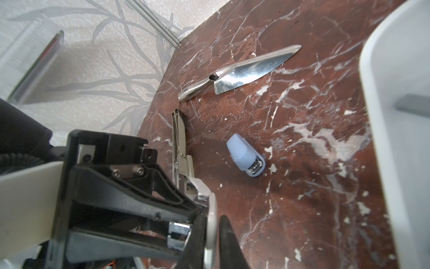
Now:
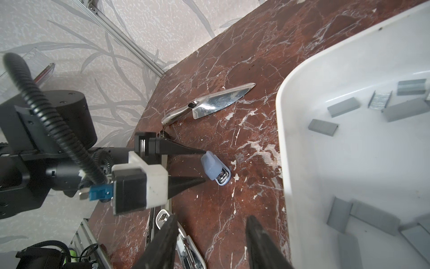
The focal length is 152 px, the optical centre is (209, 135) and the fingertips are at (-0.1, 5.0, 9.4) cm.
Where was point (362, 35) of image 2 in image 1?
out of view
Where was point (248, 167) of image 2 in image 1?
[289, 156]
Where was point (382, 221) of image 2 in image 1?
out of view
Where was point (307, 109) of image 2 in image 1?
[396, 79]
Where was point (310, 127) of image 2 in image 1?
[399, 106]
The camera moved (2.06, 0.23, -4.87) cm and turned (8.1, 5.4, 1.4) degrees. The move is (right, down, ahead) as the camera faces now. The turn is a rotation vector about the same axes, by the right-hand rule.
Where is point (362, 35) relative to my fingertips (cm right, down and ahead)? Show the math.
In image 1: out of view, so can't triangulate
Estimated depth ≈ 14.1 cm
Right of the camera ≈ 14.3 cm
Down from the camera ≈ -8.7 cm
Offset = (right, down, depth) - fingertips = (14.3, -8.7, 14.1) - (-0.1, 5.0, 9.4) = (14.4, -13.7, 4.7) cm
Between the fingers? no
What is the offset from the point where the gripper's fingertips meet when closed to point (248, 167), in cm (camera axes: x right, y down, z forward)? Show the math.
In image 1: (289, 156)
Lens distortion: small
With the camera's turn undone = (289, 156) rotated by (-8.1, -5.4, -1.4) degrees = (274, 175)
Parallax in x = 274 - 248 = 26 px
Pixels from centre = 274 - 209 = 65 px
Depth = (focal length × move right - pixels from centre × move ahead) / parallax = (152 × 2.06 - 65 × (-4.87)) / 26 = (313.12 - (-316.55)) / 26 = 629.67 / 26 = 24.2 cm
Right of the camera ≈ 6.1 cm
Down from the camera ≈ 4.7 cm
Offset = (right, down, depth) - fingertips = (6.1, 4.7, 24.2) - (-0.1, 5.0, 9.4) = (6.2, -0.3, 14.8) cm
Between the fingers? no
